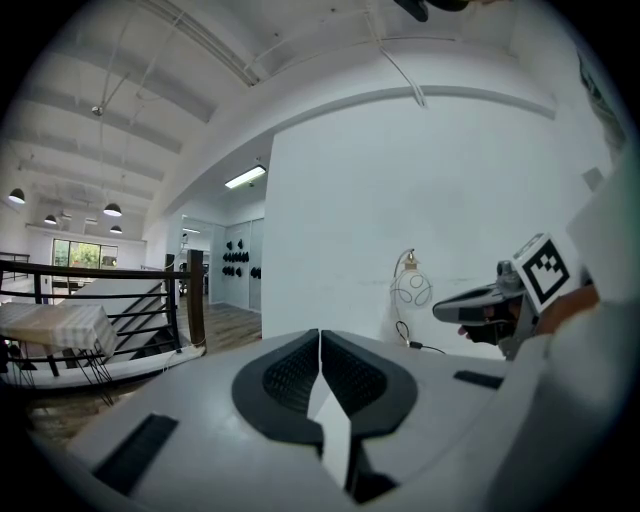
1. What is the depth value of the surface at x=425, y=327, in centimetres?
51.9 centimetres
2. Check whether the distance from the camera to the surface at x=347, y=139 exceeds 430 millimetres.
yes
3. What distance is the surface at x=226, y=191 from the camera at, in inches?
149.6 inches
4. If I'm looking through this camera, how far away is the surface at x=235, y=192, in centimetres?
410.5 centimetres
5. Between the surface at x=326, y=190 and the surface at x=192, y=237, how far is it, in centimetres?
479.4 centimetres
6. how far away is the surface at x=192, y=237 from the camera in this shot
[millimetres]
3673 millimetres
